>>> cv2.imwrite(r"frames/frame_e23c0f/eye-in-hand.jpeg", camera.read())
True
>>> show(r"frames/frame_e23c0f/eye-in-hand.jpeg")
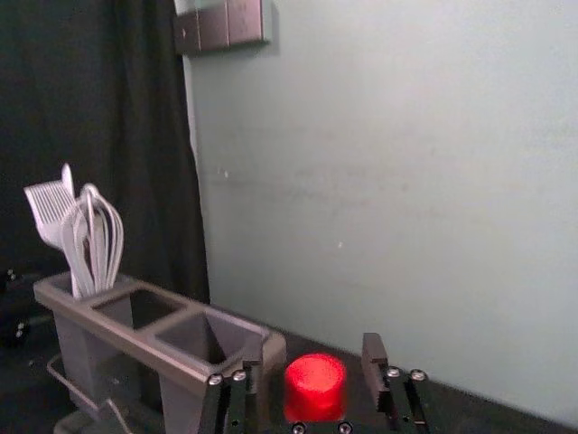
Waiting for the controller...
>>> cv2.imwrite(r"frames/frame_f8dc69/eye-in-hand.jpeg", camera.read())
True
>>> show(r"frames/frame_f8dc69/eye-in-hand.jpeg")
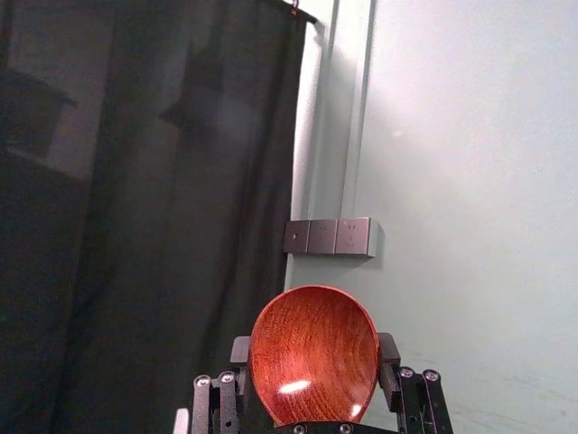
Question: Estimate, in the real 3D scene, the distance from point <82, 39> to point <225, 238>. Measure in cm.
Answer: 54.6 cm

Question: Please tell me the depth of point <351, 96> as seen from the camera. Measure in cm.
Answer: 97.9 cm

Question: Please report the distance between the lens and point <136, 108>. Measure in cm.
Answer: 82.4 cm

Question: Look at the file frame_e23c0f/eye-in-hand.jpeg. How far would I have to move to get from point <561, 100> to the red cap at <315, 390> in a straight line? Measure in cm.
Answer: 59.6 cm

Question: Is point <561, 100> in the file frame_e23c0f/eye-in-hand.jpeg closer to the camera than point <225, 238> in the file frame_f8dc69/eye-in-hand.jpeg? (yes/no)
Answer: yes

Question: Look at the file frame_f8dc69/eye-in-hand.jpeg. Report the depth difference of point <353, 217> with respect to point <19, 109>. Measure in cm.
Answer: 19.5 cm

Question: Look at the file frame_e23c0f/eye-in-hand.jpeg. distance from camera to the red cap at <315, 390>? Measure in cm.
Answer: 17.0 cm

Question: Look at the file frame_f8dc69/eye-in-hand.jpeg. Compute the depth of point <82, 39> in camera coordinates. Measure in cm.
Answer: 76.0 cm

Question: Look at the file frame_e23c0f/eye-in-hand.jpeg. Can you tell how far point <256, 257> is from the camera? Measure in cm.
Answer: 93.0 cm

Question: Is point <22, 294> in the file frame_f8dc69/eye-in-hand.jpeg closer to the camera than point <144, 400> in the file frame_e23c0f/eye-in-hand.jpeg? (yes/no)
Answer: no

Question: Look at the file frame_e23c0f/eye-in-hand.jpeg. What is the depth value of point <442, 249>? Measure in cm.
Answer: 67.7 cm

